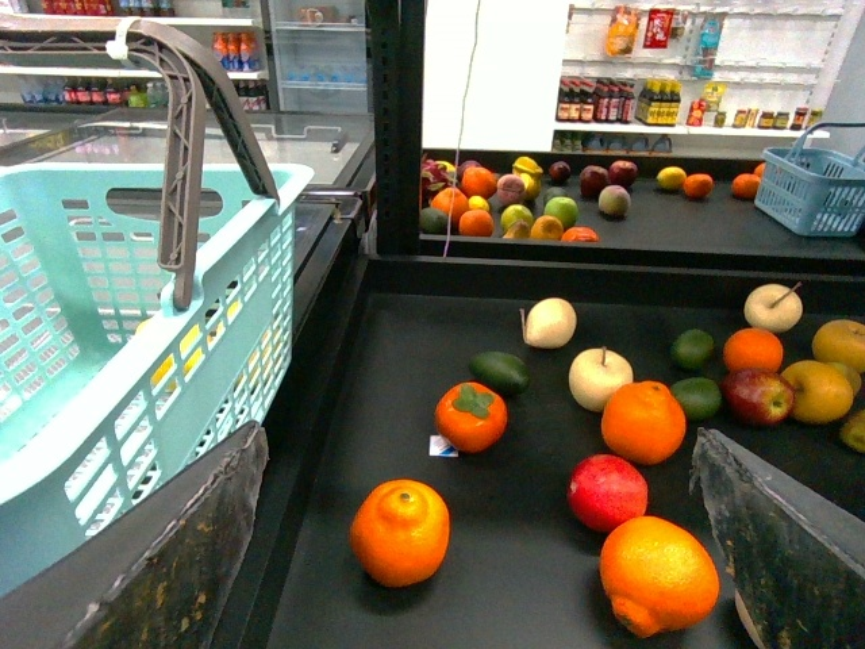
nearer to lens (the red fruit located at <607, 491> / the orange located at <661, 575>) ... orange
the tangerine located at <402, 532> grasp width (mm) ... 89
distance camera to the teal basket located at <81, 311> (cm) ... 51.0
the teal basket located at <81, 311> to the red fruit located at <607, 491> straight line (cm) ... 53.5
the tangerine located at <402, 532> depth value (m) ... 0.465
